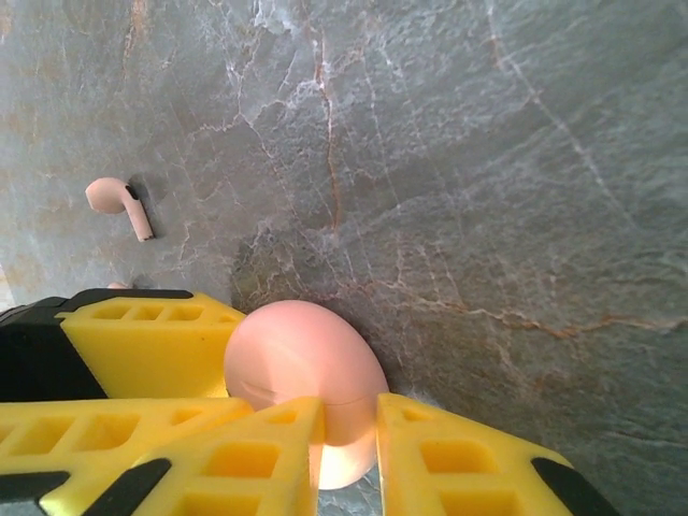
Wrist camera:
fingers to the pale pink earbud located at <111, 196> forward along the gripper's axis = 97 millimetres
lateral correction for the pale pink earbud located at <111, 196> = Left
